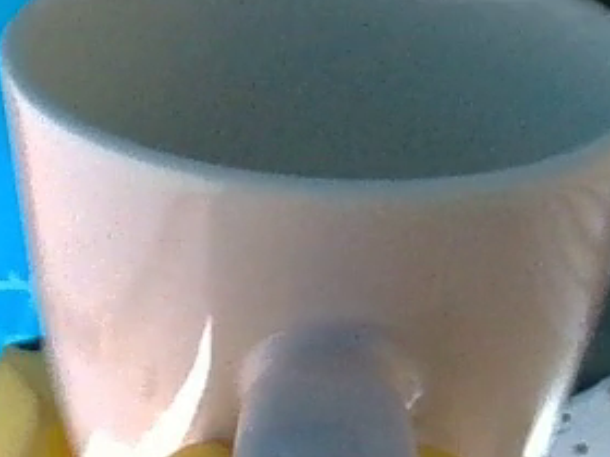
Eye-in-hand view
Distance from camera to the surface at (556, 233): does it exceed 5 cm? Yes.
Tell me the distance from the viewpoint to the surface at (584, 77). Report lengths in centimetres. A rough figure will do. 11 cm or so.
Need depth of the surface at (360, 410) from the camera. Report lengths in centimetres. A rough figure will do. The camera is 7 cm from the surface at (360, 410).
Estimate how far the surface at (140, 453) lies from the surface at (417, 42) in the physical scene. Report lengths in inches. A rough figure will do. Roughly 3 in.
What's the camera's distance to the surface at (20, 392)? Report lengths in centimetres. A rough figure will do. The depth is 15 cm.
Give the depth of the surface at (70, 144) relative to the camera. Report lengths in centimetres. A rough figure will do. Somewhere near 8 cm.
